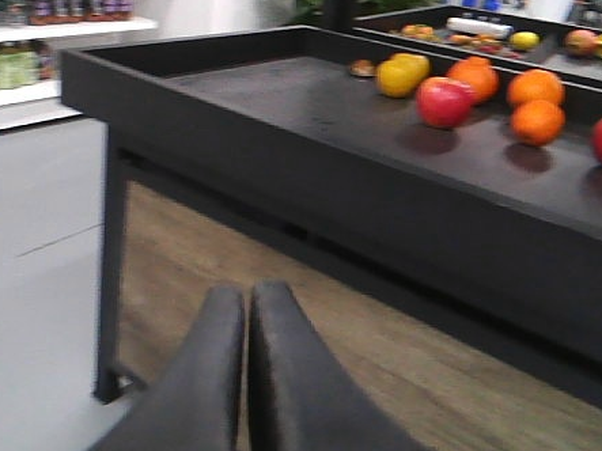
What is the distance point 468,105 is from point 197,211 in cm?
50.0

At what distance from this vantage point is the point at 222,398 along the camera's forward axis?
0.271 ft

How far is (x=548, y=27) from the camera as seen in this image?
2.073 metres

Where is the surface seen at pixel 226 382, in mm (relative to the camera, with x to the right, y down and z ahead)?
(-10, 20, 87)

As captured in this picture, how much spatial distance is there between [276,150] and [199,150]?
5.69 inches

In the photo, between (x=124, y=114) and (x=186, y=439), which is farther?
(x=124, y=114)

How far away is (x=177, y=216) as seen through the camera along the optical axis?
1151mm

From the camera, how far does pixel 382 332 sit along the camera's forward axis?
2.835 feet

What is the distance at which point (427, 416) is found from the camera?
94.9 centimetres

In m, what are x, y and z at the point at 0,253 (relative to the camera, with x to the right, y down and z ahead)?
(-0.863, 0.082, 1.894)

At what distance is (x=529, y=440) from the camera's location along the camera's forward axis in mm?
869

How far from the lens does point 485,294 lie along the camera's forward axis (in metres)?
0.740

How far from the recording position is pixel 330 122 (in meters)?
1.144

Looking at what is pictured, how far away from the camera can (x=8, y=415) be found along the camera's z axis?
4.453ft

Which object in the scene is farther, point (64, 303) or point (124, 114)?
point (64, 303)

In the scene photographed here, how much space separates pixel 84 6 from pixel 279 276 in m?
2.438

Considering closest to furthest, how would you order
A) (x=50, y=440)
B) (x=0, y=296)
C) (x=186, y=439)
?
(x=186, y=439)
(x=50, y=440)
(x=0, y=296)

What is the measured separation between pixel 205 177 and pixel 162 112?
12.0cm

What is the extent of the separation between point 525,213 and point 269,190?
14.11 inches

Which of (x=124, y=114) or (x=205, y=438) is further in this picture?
(x=124, y=114)

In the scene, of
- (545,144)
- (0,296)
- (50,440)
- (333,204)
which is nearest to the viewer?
(333,204)

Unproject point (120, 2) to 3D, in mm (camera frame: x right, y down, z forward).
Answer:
(-848, -1049, 3032)

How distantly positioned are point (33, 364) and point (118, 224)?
18.48 inches
